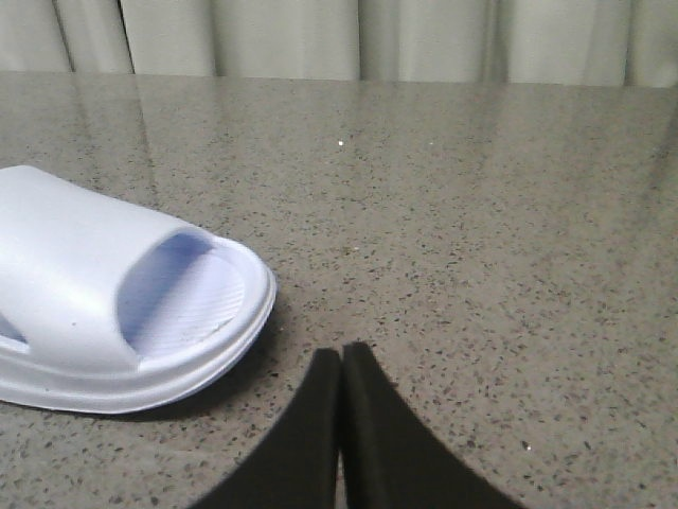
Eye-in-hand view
The photo places the point at (292, 216) at a depth of 0.31 m.
The vector from the point at (438, 94) to the point at (292, 216) has a length of 0.30 m.
A string stretched from the point at (301, 60) to the point at (2, 203) would measure 0.45 m.
The camera is separated from the point at (215, 474) by 0.16 m.
The distance from the point at (215, 474) to the point at (466, 18) is 0.54 m.
Seen from the camera, the point at (301, 60) lies at a depth of 0.60 m.
Looking through the camera, the point at (2, 203) is about 0.20 m away.
